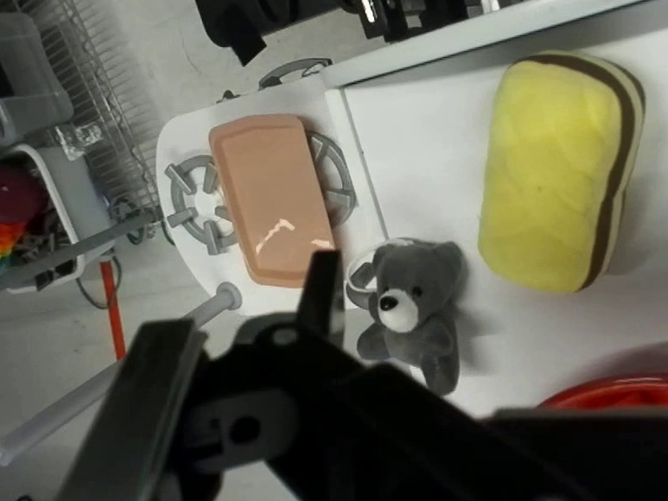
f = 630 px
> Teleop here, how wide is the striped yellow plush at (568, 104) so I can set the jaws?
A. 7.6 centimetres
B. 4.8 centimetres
B.
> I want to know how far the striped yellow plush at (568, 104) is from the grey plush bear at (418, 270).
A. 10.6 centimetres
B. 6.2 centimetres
A.
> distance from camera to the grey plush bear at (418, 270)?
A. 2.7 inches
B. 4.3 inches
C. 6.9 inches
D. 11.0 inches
D.
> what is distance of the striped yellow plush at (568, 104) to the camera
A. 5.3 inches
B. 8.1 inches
B.
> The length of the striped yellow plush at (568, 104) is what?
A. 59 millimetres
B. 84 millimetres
B.
